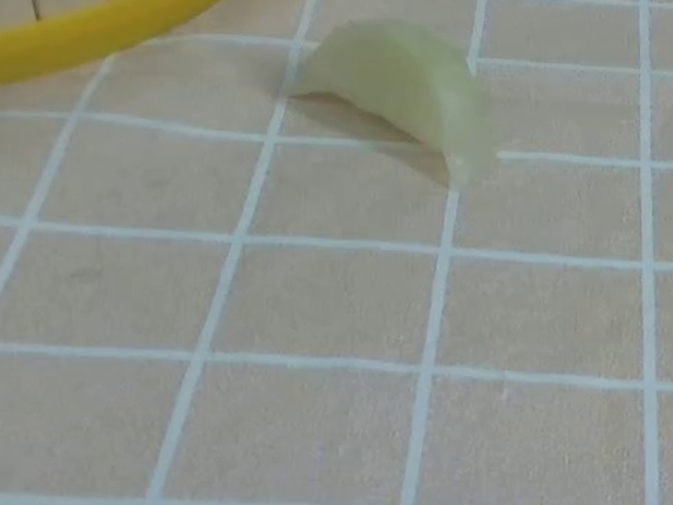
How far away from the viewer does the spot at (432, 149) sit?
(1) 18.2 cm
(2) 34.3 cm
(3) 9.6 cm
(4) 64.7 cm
(2) 34.3 cm
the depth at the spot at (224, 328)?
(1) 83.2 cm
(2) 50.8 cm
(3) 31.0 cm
(3) 31.0 cm
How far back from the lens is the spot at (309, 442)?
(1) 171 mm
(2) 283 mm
(2) 283 mm
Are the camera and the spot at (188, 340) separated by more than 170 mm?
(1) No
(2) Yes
(2) Yes
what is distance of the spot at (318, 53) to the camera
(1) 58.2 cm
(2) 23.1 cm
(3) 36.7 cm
(3) 36.7 cm
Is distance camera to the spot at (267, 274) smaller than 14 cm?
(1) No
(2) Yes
(1) No
